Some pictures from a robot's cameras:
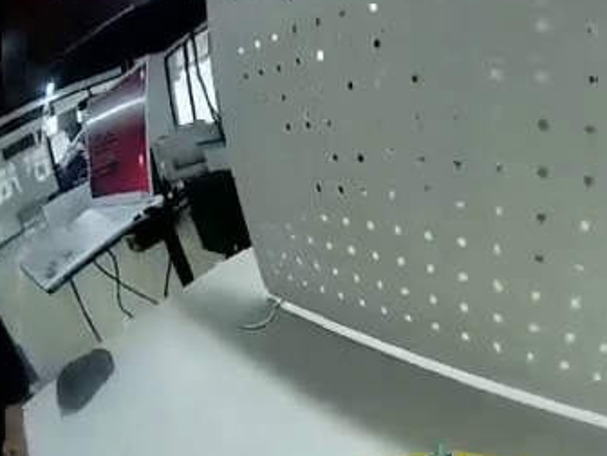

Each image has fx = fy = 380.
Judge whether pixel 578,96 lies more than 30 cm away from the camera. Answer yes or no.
No.
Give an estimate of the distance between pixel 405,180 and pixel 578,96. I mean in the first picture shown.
The distance is about 12.4 cm.
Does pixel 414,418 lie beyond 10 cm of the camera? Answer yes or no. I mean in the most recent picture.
Yes.
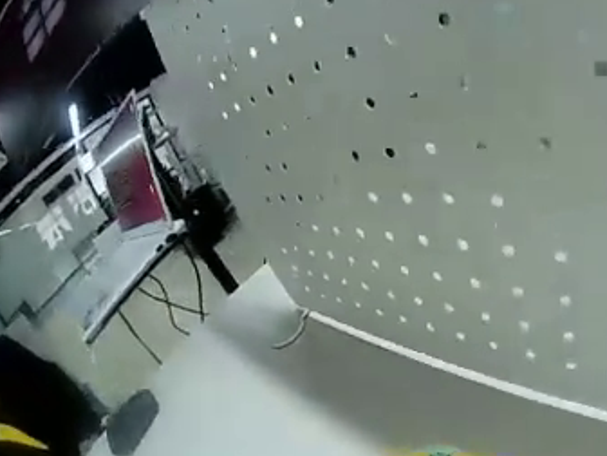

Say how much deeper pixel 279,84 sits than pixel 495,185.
That's about 7.4 cm.
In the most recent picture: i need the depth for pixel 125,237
About 86.8 cm.
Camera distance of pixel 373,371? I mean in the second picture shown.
The depth is 30.4 cm.
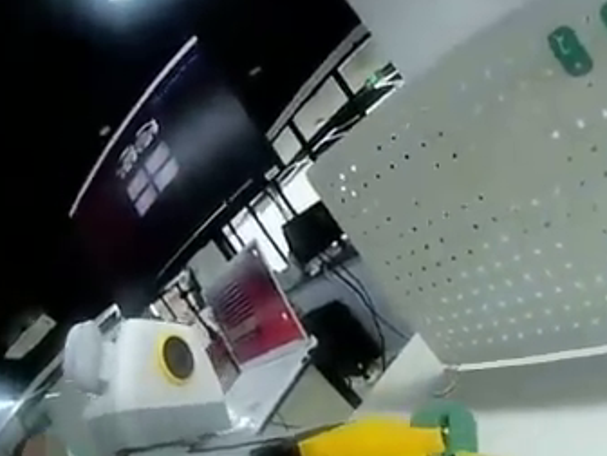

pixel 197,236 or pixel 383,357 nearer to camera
Pixel 197,236 is closer.
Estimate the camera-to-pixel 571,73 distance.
23.5 cm or so.
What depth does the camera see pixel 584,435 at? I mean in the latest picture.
Its depth is about 24.8 cm.
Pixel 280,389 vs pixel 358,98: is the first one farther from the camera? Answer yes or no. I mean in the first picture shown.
Yes.
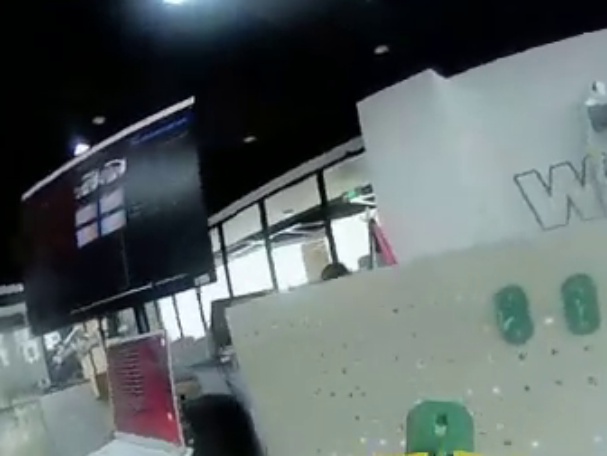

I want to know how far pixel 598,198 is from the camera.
201.5 cm or so.
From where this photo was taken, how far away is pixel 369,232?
It's about 290.7 cm away.
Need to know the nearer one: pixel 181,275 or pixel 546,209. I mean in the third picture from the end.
Pixel 546,209 is the nearer one.
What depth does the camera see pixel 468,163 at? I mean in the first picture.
Looks like 20.3 cm.
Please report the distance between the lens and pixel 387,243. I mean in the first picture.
Close to 27.9 cm.
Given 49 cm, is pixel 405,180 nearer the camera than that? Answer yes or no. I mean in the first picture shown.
Yes.
